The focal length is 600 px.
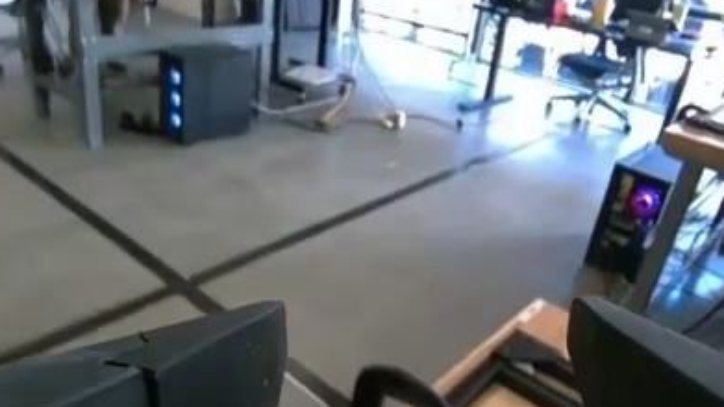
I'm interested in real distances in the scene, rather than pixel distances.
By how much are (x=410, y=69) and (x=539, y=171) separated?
76.85 inches

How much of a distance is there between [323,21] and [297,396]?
3.358 meters

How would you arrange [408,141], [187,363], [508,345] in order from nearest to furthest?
[187,363]
[508,345]
[408,141]

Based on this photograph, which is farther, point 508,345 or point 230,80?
point 230,80

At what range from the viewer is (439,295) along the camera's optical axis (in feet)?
7.609

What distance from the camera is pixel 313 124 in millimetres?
3907

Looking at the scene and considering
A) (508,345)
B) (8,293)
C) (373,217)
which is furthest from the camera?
(373,217)

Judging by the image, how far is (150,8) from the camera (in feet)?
10.267

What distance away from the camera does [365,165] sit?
11.186 feet

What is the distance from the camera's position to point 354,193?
3063mm

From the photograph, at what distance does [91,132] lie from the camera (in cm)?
315.5

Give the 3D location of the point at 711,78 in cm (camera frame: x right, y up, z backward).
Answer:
(220.8, 78.8, -375.1)

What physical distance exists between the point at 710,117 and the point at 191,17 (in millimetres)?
2987

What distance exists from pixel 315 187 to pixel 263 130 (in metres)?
0.819

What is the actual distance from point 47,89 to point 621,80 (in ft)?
12.284

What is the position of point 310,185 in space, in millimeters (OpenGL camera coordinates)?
(-265, 89, -3095)

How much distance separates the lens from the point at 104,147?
10.584ft

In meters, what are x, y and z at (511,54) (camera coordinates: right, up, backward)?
(1.221, 1.210, -4.896)

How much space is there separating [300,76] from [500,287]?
2.448 meters

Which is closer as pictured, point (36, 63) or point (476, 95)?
point (36, 63)

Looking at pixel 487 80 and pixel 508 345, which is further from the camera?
pixel 487 80

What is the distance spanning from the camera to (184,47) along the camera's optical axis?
3.299 m

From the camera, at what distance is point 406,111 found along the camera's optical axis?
4.369m
